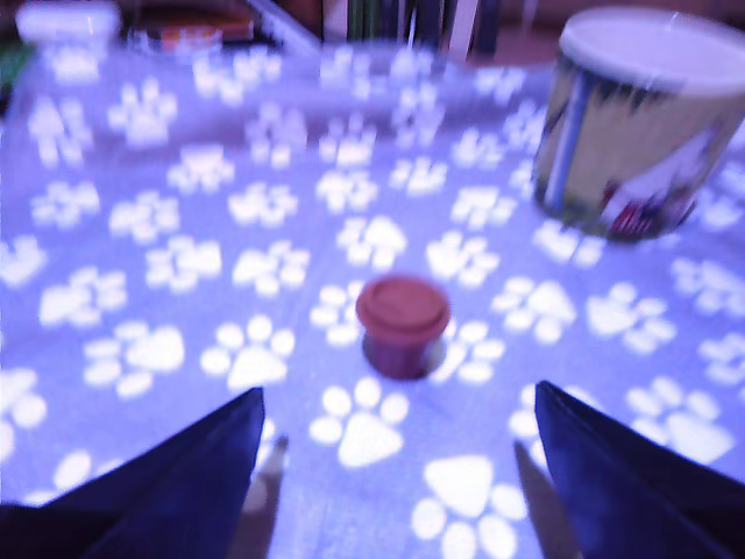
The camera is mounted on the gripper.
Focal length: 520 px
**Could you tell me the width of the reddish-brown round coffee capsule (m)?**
0.028

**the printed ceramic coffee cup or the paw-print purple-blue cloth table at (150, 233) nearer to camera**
printed ceramic coffee cup

